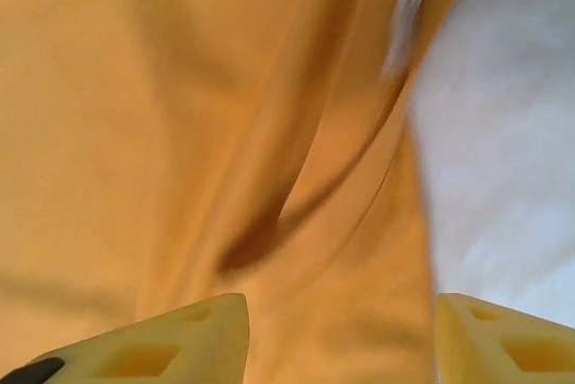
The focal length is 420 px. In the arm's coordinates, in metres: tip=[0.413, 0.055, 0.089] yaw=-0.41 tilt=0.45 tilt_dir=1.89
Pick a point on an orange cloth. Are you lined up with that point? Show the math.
Orange cloth: at (204, 140)
Spot straight below the gripper: (400, 220)
Error right in the picture ~ -0.088 m
Error up in the picture ~ 0.029 m
Picture right, in the arm's axes = (cos(yaw), sin(yaw)) = (cos(-0.41), sin(-0.41)) = (0.917, -0.399)
Picture up, in the arm's axes = (-sin(yaw), cos(yaw)) = (0.399, 0.917)
Move = error right * picture right + error up * picture up = -0.088 * (0.917, -0.399) + 0.029 * (0.399, 0.917) = (-0.069, 0.062) m
Target = tip + move = (0.413, 0.055) + (-0.069, 0.062) = (0.344, 0.117) m
Distance to move = sqrt((-0.069)**2 + 0.062**2) = 0.093 m
Lined up (within 0.02 m)? 0.093 >= 0.02, so no
